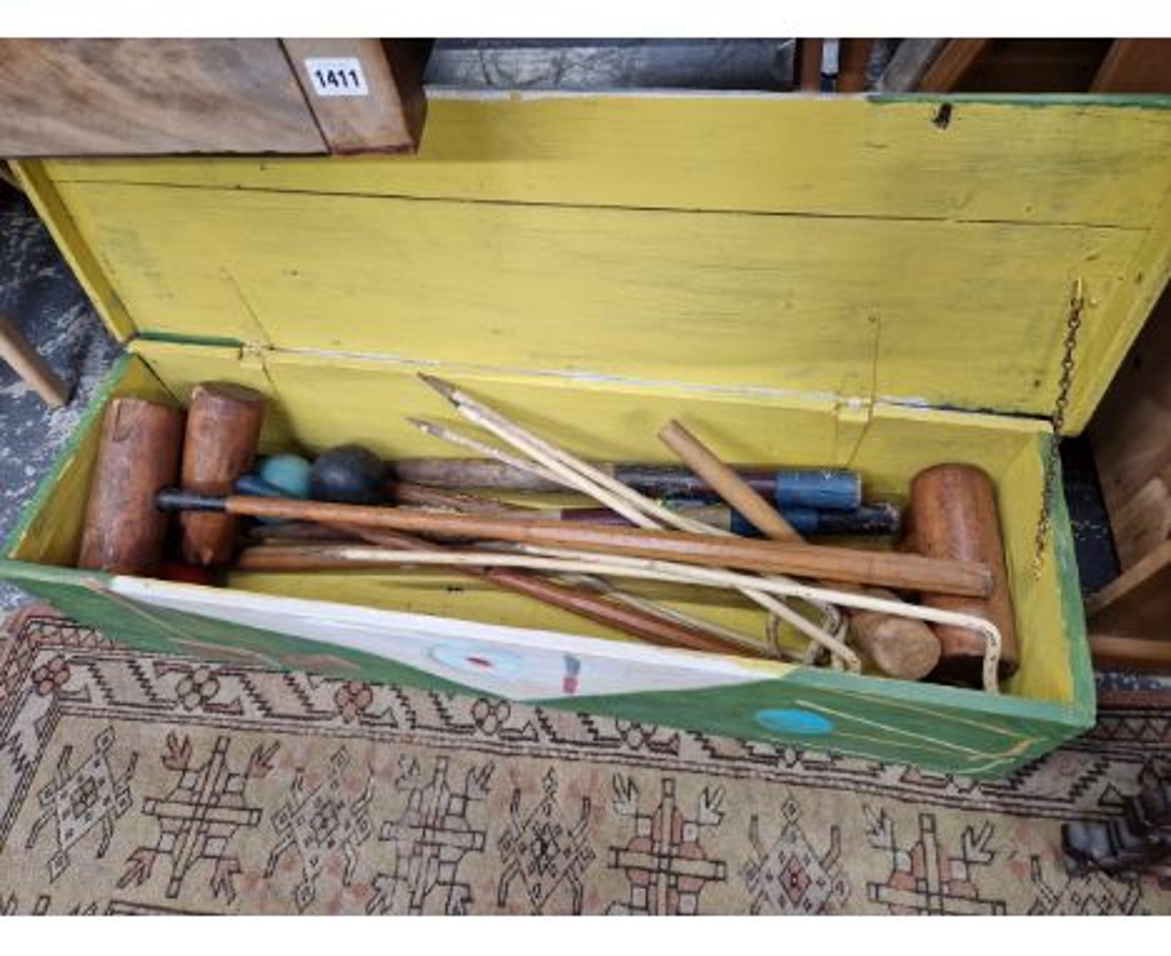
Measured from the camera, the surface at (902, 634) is 1.2 meters away.
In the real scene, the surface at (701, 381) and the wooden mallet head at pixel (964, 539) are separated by 0.3 meters, point to point.
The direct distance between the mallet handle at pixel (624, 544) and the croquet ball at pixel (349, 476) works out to 0.3 meters.
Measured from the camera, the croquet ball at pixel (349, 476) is 1.3 meters away.
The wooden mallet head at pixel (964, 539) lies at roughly 1.2 meters from the camera.
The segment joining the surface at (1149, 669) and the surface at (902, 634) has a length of 0.4 meters.
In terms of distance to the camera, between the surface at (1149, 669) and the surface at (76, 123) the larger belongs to the surface at (1149, 669).
